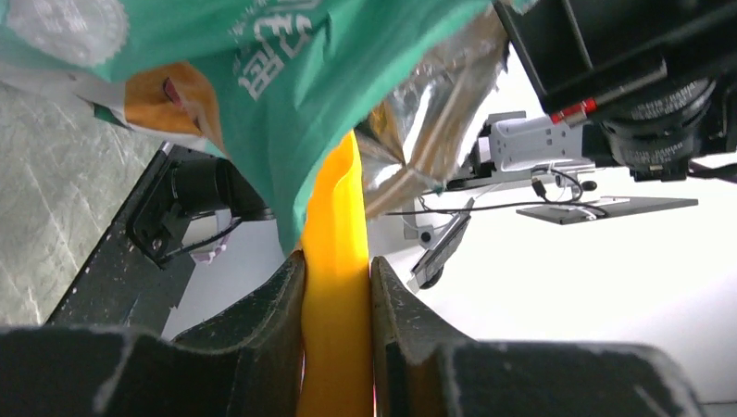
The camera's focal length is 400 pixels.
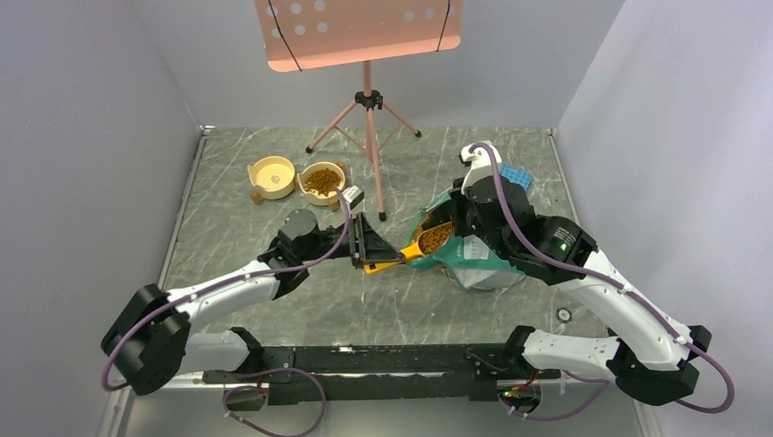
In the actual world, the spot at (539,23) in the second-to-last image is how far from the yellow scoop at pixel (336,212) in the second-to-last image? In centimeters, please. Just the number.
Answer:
12.6
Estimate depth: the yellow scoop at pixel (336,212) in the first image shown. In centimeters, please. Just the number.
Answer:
13.7
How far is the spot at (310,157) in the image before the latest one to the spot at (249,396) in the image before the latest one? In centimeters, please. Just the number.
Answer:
7.7
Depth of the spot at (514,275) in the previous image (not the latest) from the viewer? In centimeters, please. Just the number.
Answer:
110.0
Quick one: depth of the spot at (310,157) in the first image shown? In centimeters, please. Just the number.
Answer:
12.4
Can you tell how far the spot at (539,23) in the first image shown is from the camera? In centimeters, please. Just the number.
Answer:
17.7
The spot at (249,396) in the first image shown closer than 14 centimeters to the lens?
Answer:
yes
